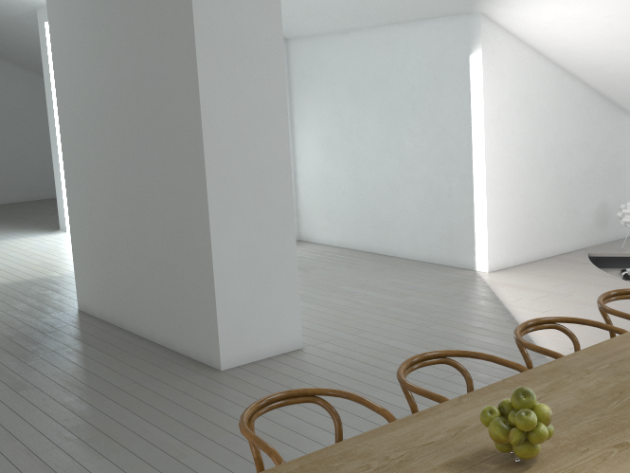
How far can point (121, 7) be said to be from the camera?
6434 millimetres

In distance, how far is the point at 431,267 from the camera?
895 cm

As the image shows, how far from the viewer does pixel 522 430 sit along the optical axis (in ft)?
7.62

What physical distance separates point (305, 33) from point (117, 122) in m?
4.14

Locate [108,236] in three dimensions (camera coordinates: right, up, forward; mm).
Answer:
(-1746, 2, 7273)

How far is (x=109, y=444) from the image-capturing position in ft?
15.9

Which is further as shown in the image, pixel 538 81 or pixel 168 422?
pixel 538 81

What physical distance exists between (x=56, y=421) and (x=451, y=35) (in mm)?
5402

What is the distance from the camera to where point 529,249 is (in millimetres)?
8894

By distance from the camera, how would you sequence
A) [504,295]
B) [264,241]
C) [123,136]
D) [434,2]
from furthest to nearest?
[434,2] → [504,295] → [123,136] → [264,241]

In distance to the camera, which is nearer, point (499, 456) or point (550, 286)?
point (499, 456)

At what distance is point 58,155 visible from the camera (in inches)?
511

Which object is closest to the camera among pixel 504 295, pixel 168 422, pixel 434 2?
pixel 168 422

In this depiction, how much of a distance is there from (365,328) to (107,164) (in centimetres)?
252

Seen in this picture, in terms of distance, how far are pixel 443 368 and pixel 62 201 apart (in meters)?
8.93

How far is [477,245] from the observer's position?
8610 millimetres

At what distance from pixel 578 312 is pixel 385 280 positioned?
2.23m

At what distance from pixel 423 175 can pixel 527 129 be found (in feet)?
3.98

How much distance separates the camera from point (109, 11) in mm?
6619

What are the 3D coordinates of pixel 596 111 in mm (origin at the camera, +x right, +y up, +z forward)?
(3214, 1430, 9378)

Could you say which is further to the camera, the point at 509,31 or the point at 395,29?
the point at 395,29

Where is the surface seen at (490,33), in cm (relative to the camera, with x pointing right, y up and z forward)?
(174, 202, 822)

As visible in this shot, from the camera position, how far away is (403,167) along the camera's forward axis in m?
9.35
